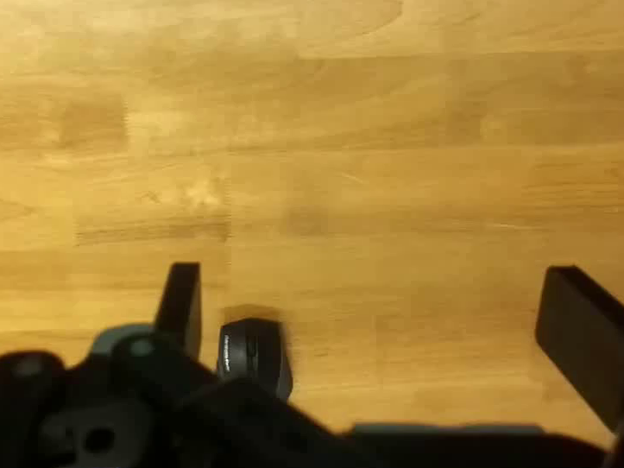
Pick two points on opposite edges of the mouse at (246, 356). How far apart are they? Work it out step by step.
Physical size ≈ 6.1 cm
Edges: (218, 354), (288, 360)
Apparent size = √((288 − 218)² + (360 − 354)²) = 70 px
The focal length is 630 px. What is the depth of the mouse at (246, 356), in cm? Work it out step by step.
Distance from the camera = focal length × physical size ÷ apparent size = 630 × 6.1 ÷ 70 = 54.9 cm
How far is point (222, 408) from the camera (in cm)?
9.1
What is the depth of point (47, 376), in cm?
10.5
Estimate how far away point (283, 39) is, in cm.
50.6
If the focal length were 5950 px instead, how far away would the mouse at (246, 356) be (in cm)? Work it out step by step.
Distance from the camera = focal length × physical size ÷ apparent size = 5950 × 6.1 ÷ 70 = 518.5 cm
